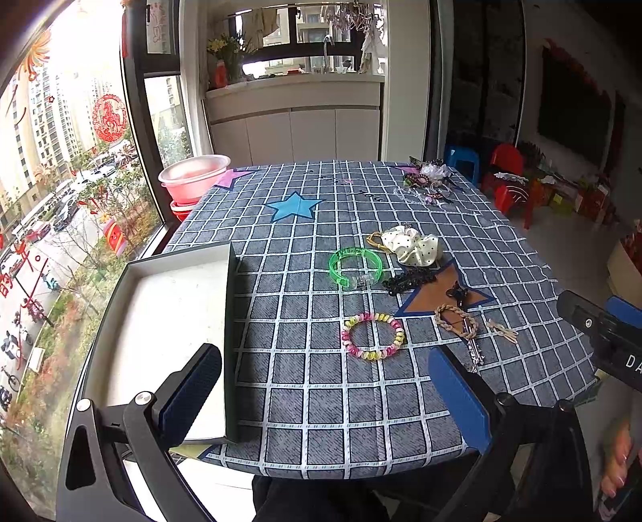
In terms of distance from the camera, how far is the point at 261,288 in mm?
340

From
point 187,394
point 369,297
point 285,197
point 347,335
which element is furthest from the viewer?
point 285,197

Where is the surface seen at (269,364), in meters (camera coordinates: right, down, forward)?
(-0.060, 0.099, 0.255)

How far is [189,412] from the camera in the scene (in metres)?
0.07

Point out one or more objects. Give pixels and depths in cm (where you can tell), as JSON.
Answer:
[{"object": "glossy translucent green plastic bangle", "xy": [355, 268]}, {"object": "soft satin-looking dotted scrunchie", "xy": [411, 249], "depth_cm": 33.8}, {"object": "matt cardboard-like tray", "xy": [161, 321], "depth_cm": 28.8}, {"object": "matt woven checked cloth", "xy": [321, 386], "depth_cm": 23.6}]

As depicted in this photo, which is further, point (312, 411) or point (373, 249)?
point (373, 249)

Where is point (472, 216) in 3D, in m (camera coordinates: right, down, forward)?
(0.334, -0.132, 0.474)

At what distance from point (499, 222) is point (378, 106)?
4.158 ft

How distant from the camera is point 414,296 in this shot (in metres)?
0.32

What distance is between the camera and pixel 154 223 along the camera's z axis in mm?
1155

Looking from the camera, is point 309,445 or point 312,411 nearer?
point 309,445

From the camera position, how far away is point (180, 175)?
3.780 ft

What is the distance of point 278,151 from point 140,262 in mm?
1397

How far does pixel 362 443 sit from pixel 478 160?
191.3 centimetres

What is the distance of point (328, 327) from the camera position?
0.29 metres

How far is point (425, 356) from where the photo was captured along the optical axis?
254 millimetres

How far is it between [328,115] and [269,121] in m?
0.38

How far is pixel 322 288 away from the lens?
33.3 centimetres
